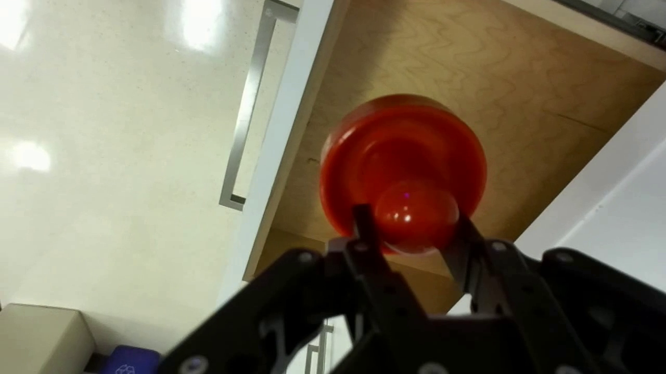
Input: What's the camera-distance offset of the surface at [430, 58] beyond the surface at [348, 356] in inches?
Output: approximately 11.7 in
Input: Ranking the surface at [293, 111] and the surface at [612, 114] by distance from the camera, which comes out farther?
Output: the surface at [612, 114]
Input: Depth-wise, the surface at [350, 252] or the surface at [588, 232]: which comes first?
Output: the surface at [350, 252]
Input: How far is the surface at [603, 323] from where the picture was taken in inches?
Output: approximately 4.3 in
